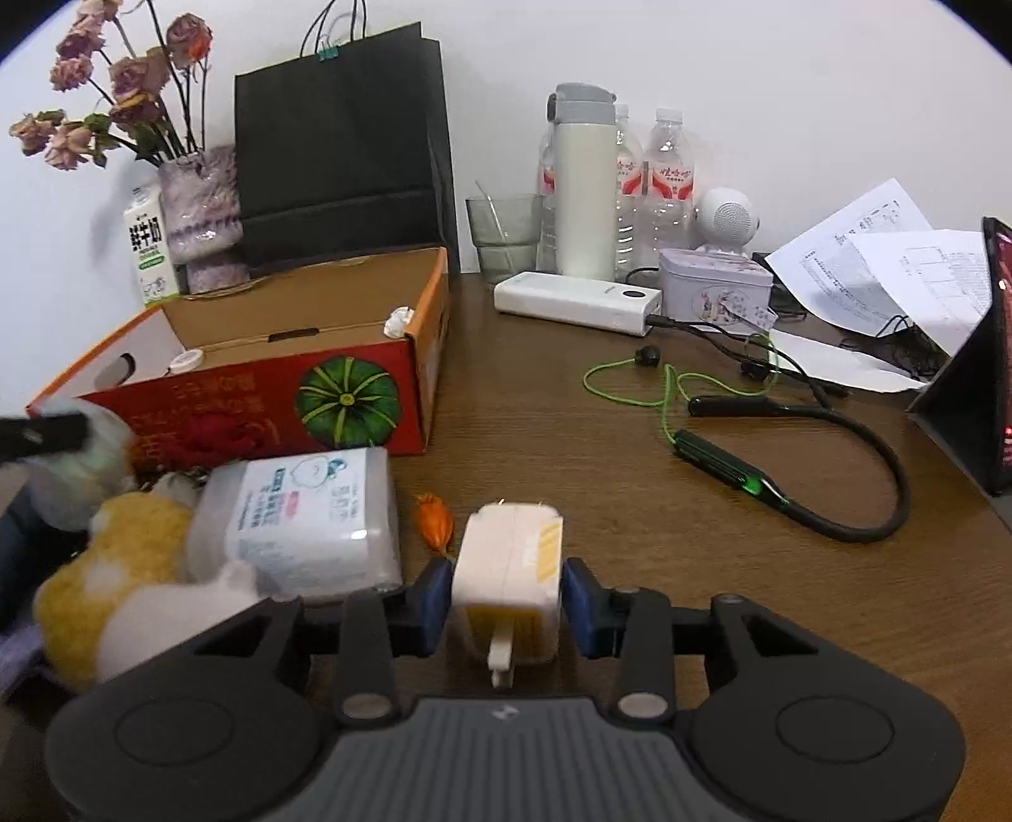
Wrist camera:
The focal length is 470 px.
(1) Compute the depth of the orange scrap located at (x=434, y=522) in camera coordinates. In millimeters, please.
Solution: about 198 mm
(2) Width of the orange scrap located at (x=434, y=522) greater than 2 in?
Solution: no
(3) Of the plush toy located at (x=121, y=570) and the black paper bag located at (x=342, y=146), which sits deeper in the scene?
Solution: the black paper bag
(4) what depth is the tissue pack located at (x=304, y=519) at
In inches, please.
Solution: about 6.2 in
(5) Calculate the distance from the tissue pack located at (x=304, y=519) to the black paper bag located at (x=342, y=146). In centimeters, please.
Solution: about 45.2 cm
